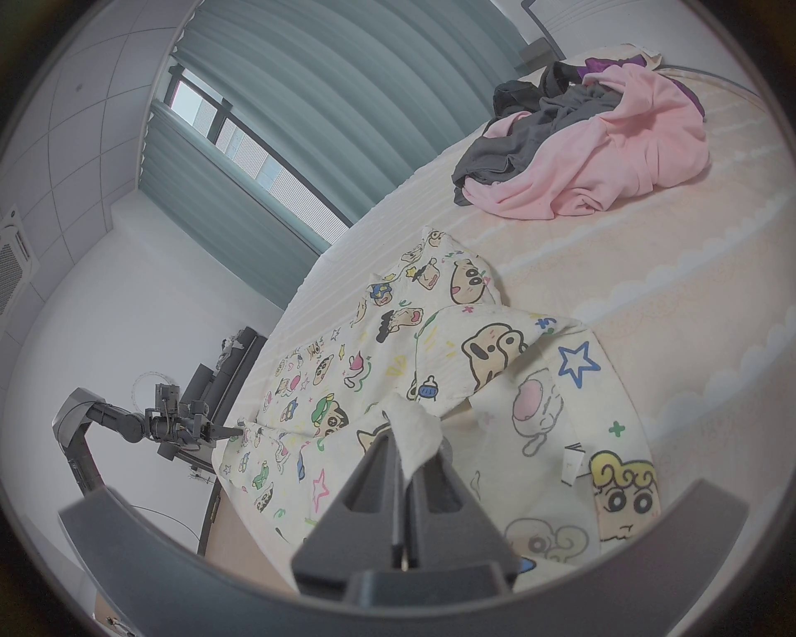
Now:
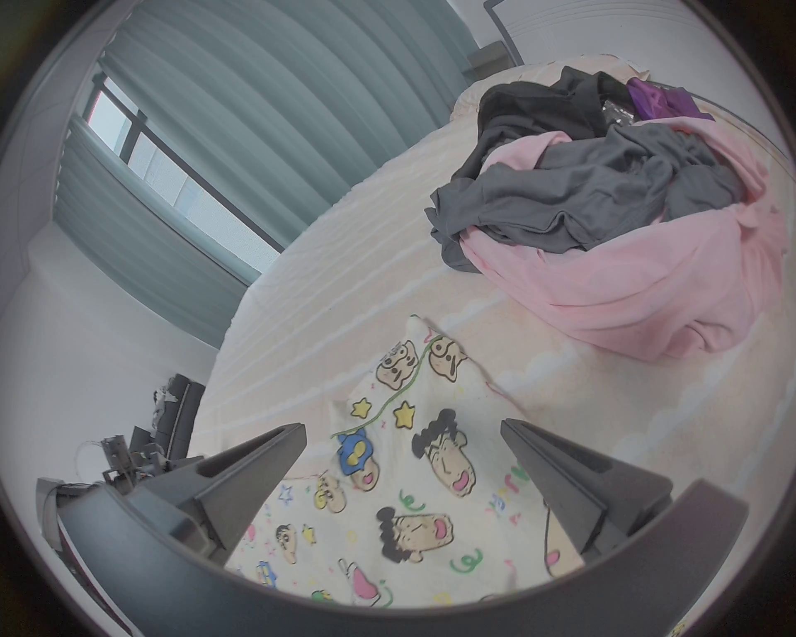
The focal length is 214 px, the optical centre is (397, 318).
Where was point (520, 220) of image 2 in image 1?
[489, 167]
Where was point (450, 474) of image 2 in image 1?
[427, 280]
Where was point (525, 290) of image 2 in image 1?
[483, 199]
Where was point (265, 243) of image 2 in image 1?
[337, 219]
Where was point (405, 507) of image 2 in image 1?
[400, 306]
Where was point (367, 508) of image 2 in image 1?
[378, 315]
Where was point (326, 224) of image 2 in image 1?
[390, 199]
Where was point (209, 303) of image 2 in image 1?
[283, 268]
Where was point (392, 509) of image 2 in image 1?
[392, 311]
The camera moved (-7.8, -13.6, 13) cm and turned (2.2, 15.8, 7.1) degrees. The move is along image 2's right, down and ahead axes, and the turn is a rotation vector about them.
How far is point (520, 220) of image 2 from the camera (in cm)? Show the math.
Same point in image 1: (489, 167)
Lens distortion: too large to triangulate
Depth by eye ≈ 16.4 cm
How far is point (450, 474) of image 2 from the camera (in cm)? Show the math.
Same point in image 1: (427, 280)
Lens distortion: too large to triangulate
Depth by eye ≈ 12.2 cm
